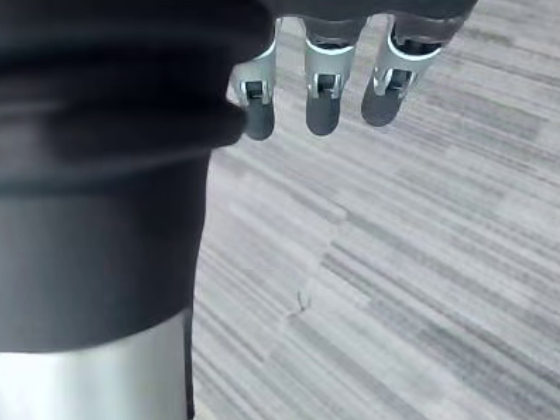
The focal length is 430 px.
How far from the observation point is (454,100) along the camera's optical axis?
65.5 centimetres

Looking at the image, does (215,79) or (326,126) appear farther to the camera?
(326,126)

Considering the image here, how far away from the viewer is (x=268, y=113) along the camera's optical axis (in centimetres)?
16.9

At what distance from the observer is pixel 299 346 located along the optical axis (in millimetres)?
733

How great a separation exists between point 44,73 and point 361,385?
0.709 m

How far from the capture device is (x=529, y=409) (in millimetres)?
554

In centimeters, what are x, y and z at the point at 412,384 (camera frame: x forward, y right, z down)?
(63.0, 19.6, 25.9)

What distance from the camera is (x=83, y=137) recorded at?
42 millimetres

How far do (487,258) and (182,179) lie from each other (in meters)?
0.633

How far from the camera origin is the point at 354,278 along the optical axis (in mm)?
697

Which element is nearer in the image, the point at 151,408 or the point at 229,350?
the point at 151,408

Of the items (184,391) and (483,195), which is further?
(483,195)

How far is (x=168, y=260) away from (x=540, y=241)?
63.4 centimetres

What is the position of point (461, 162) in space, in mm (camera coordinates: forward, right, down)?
(638, 269, -69)

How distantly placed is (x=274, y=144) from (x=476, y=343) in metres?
0.476

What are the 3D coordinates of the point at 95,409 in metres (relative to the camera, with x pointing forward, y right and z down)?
(0.047, -0.021, 0.023)

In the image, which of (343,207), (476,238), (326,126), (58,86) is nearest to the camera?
(58,86)

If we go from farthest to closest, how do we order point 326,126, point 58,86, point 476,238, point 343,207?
point 343,207, point 476,238, point 326,126, point 58,86

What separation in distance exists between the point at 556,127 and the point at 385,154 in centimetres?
23.1

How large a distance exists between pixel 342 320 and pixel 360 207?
18.8 cm

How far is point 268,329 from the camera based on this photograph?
0.771m

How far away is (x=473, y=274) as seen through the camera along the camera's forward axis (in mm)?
609

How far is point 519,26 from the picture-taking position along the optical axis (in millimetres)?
624
